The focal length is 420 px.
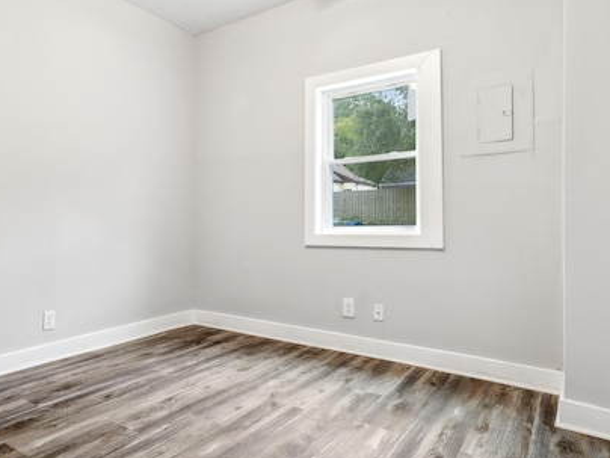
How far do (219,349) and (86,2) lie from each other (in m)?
2.77

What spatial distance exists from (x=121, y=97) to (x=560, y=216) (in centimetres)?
310

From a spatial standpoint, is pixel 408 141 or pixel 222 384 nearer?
pixel 222 384

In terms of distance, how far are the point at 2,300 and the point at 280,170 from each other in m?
2.20

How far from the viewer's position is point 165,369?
2634mm

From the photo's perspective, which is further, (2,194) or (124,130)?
(124,130)

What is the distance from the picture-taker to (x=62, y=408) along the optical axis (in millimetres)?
1991

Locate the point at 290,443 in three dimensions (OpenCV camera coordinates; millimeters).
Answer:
(-73, 916, 1831)

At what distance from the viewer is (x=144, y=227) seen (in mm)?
3411

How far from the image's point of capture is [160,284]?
356 cm

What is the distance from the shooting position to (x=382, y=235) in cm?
309

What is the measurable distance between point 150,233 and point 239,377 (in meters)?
1.54

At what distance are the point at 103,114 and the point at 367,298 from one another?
95.1 inches

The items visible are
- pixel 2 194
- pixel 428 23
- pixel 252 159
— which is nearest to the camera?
pixel 2 194

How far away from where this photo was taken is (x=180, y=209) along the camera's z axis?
3.79m

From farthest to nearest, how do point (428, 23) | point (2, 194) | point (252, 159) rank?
point (252, 159)
point (428, 23)
point (2, 194)

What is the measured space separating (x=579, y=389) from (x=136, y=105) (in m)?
3.40

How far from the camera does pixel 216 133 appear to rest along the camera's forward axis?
3797mm

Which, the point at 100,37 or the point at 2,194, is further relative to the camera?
the point at 100,37

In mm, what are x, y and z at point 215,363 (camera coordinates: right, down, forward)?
(-619, 904, 2805)

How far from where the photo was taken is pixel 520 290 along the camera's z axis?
268cm

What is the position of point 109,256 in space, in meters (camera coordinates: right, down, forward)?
(-1.52, 0.21, 3.09)

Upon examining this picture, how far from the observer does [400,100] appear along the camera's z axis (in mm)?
3127
